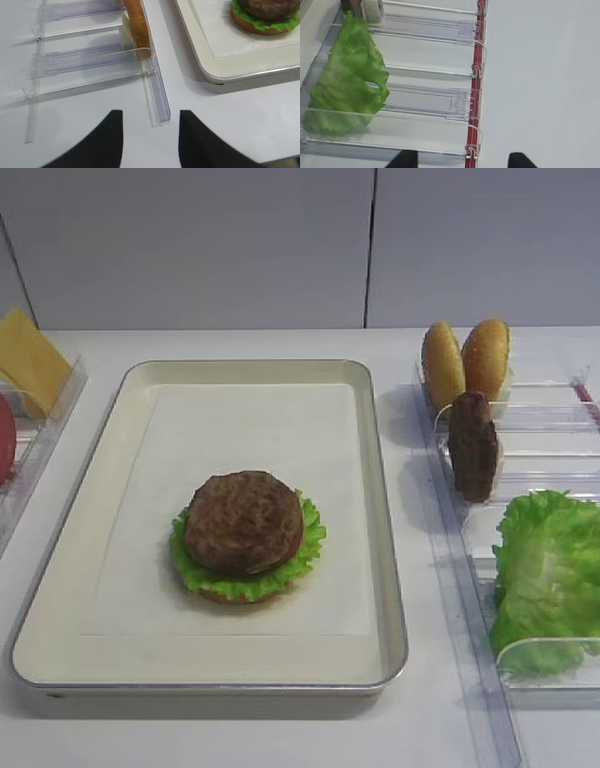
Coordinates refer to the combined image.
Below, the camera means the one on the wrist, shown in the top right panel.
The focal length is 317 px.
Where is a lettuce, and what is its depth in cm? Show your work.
Location: (348, 86)
Edge pixels: (323, 68), (388, 96)
Span in pixels = √((388 − 323)² + (96 − 68)²) = 71 px
Real span ≈ 6.4 cm
Depth = focal length × real span / span in pixels = 317 × 6.4 / 71 = 28.6 cm
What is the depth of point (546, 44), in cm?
42.2
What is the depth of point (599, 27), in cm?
45.2
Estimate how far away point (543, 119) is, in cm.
34.9
